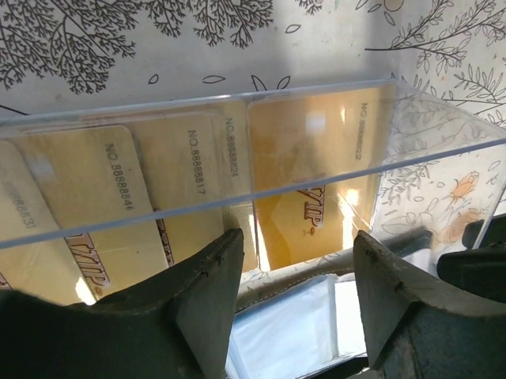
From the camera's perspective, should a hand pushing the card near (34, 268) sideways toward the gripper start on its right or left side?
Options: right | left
left
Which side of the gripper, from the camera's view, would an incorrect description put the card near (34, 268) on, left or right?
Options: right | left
right
